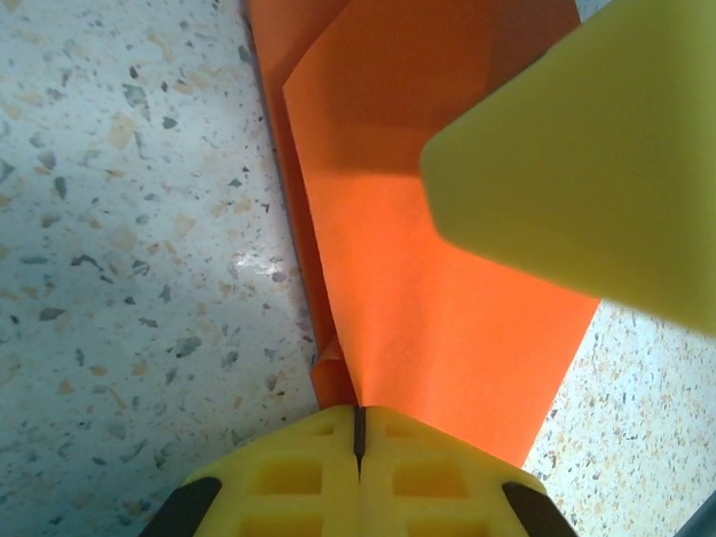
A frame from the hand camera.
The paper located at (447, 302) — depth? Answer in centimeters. I'd estimate 10.4 cm.
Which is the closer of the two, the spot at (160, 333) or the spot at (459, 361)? The spot at (160, 333) is nearer the lens.
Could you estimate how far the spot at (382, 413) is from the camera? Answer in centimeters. About 8.5 cm from the camera.
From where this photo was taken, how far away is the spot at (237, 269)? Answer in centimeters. Depth: 8.1 cm.
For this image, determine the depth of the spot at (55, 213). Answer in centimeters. It's roughly 6.5 cm from the lens.
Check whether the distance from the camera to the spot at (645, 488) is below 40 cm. Yes
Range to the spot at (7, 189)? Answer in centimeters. Roughly 6.1 cm from the viewpoint.
